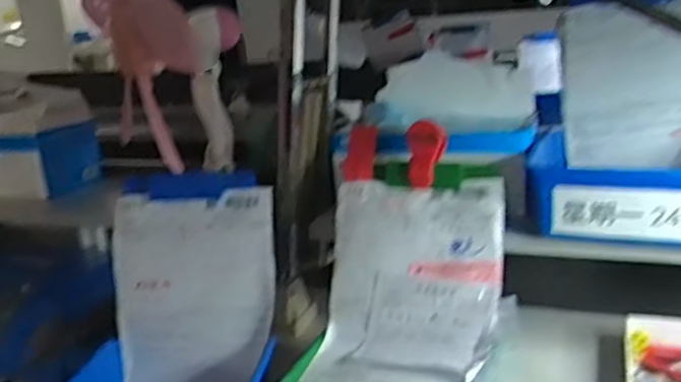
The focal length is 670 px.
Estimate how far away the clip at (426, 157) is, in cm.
58.9
